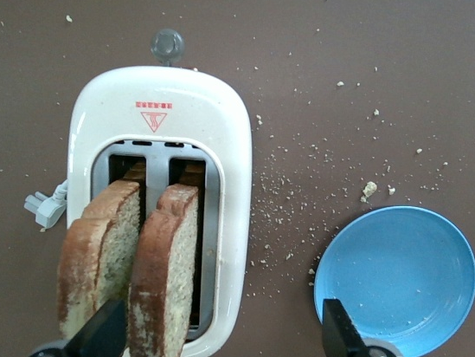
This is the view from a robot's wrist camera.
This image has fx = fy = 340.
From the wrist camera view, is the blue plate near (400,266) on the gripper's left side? No.
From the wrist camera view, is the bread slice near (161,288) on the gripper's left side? Yes.
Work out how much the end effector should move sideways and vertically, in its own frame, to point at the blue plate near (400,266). Right: 7.9 inches, then down: 2.6 inches.
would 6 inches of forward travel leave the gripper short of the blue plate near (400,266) Yes.
